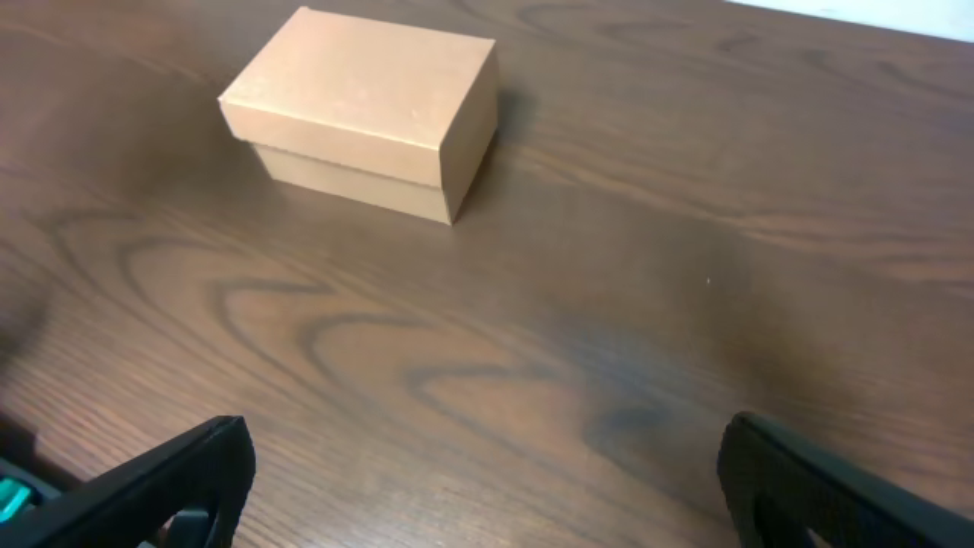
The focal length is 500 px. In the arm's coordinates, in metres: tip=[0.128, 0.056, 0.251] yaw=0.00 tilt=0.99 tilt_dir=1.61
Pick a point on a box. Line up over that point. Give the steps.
Box: pixel (359, 101)
Spot straight below the gripper: (508, 541)
Offset right in the image ≈ -0.109 m
Offset up in the image ≈ 0.298 m
Image right, in the arm's axes = (cos(yaw), sin(yaw)) = (cos(0.00), sin(0.00)) = (1.000, 0.000)
Image up, in the arm's axes = (-sin(yaw), cos(yaw)) = (0.000, 1.000)
Move = offset right * image right + offset up * image up = -0.109 * (1.000, 0.000) + 0.298 * (0.000, 1.000) = (-0.109, 0.298) m
New position = tip + move = (0.128, 0.056) + (-0.109, 0.298) = (0.019, 0.354) m
Distance to move = sqrt((-0.109)^2 + 0.298^2) = 0.317 m
Already lined up (within 0.02 m)? 0.317 >= 0.02, so no
